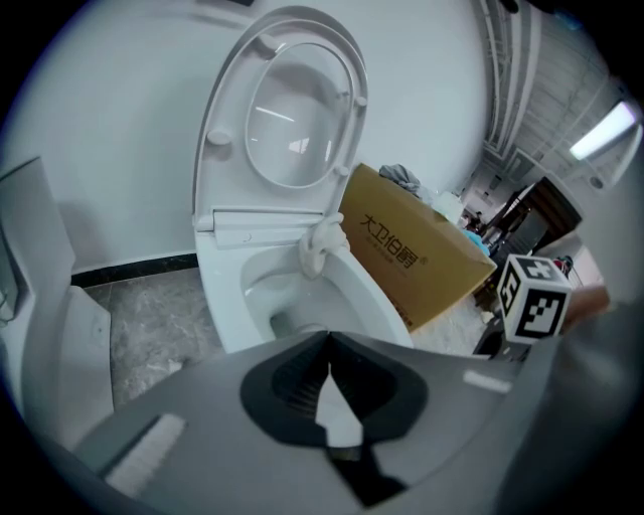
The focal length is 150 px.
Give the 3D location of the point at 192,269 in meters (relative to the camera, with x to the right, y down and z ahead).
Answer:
(-0.651, 0.060, 0.607)

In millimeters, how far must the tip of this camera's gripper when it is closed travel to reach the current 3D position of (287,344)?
41

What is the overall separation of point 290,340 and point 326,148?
1.424 feet

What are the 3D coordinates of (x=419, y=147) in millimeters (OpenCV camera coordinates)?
(716, -841, 906)

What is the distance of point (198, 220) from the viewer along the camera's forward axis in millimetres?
244

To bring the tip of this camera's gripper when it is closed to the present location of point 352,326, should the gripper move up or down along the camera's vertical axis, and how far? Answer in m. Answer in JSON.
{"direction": "down", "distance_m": 0.134}

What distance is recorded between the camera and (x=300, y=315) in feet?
1.606

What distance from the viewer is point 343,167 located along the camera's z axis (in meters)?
0.381

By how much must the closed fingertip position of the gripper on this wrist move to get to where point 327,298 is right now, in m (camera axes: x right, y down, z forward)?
(-0.002, 0.073, 0.345)

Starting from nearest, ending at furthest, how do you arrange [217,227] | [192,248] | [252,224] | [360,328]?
[217,227] < [252,224] < [360,328] < [192,248]

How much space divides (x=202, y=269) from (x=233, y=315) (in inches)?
3.99

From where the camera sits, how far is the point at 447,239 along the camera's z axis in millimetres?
504

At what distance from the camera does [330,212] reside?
1.527ft

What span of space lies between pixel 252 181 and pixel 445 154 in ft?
6.428

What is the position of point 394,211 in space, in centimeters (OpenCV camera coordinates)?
(31.9, -20.8, 64.8)

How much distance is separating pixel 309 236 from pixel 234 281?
0.203 metres

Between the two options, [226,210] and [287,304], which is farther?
[287,304]

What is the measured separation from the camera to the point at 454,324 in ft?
3.919

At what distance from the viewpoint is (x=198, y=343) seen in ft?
1.380

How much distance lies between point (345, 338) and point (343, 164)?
0.429m

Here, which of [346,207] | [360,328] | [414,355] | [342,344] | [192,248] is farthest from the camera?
[346,207]

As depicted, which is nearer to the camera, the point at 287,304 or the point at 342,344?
the point at 342,344

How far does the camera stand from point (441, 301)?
552 millimetres

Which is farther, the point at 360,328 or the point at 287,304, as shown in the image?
the point at 287,304

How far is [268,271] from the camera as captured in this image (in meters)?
0.368

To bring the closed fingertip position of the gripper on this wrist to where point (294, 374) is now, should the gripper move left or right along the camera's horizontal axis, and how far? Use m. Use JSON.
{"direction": "left", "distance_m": 0.025}

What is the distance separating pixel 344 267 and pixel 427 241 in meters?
0.418
